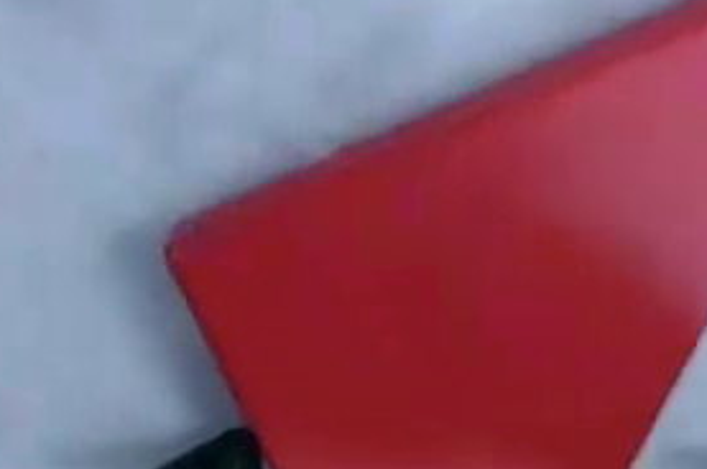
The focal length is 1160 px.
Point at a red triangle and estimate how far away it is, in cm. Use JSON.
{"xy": [455, 317], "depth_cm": 10.7}
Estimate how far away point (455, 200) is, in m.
0.103
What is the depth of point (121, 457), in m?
0.121
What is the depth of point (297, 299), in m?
0.106
